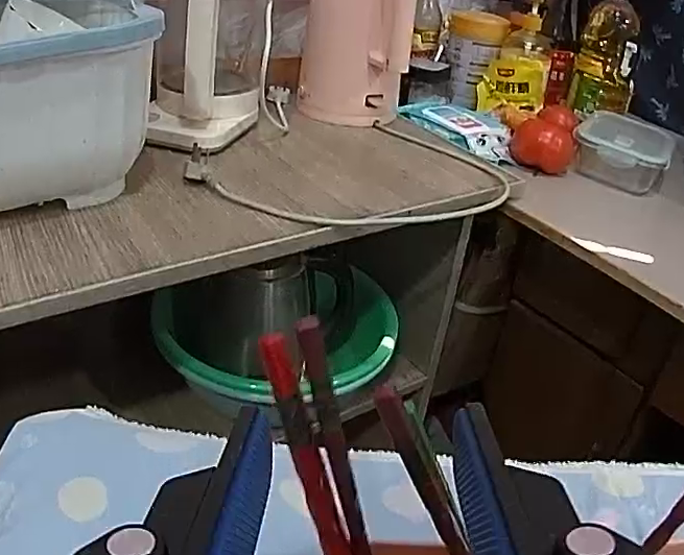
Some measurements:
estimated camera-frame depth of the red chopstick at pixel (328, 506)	220 mm.
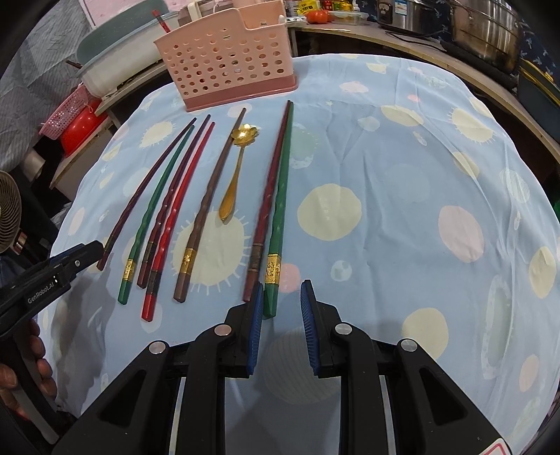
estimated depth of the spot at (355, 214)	148 mm.
